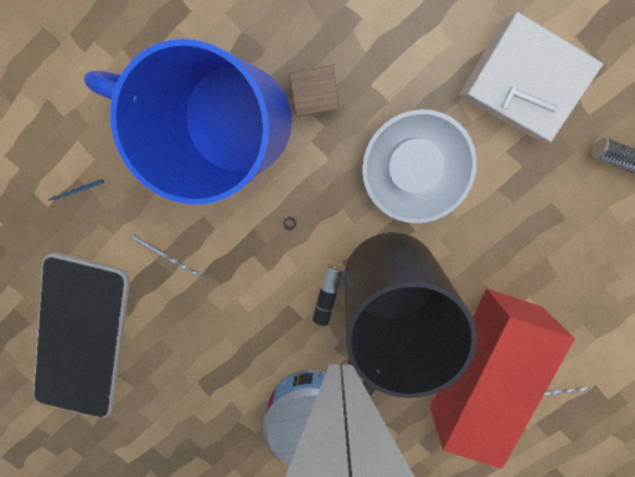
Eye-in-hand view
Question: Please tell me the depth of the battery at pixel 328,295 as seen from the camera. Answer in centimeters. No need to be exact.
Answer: 36 cm from the camera.

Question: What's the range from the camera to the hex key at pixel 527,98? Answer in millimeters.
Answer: 295 mm or so.

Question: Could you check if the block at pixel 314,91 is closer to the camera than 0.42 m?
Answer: yes

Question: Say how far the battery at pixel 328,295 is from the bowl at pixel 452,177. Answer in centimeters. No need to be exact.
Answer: About 13 cm, straight-line.

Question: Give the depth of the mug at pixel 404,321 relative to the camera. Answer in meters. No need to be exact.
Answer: 0.36 m from the camera.

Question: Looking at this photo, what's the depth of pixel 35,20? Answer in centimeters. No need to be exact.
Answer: That's 32 cm.

